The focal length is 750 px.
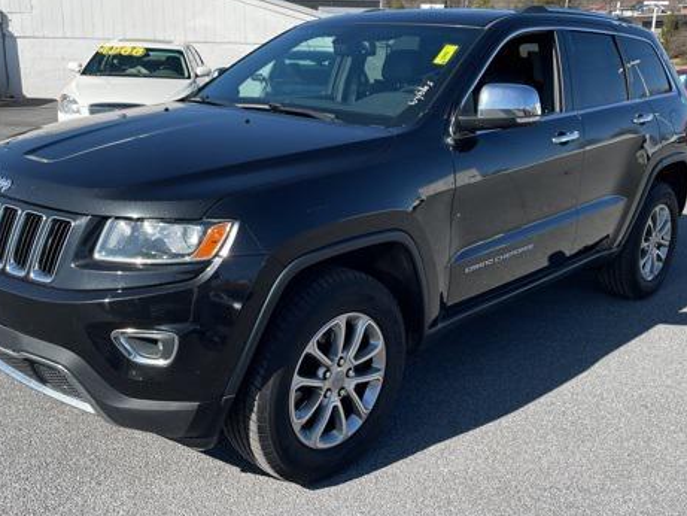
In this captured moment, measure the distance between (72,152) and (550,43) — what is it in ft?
8.52

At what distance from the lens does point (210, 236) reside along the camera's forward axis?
2493mm

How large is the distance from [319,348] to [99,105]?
7.23 meters

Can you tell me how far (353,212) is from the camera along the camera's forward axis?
9.29 feet

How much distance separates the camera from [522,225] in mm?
3765

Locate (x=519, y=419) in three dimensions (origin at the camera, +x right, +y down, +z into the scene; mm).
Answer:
(827, 759, 3576)

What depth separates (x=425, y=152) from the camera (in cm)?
316

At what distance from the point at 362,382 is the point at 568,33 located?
95.2 inches

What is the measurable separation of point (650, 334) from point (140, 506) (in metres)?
3.25

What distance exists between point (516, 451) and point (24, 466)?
2043mm

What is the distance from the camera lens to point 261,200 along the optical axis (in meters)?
2.58

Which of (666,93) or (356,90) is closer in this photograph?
(356,90)

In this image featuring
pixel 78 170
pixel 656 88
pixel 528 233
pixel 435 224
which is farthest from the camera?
pixel 656 88

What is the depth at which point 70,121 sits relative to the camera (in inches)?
139

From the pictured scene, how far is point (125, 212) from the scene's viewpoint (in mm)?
2475

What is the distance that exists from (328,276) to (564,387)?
174cm

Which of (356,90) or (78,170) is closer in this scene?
(78,170)

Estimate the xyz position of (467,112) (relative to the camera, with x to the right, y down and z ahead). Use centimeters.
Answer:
(56, -66, 337)

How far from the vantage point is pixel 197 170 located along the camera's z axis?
2646 mm

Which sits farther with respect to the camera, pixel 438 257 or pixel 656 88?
pixel 656 88

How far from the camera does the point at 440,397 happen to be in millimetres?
3768

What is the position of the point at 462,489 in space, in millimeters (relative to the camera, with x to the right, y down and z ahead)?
(469, 910, 3006)

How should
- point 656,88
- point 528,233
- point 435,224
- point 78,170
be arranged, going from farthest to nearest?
point 656,88 → point 528,233 → point 435,224 → point 78,170
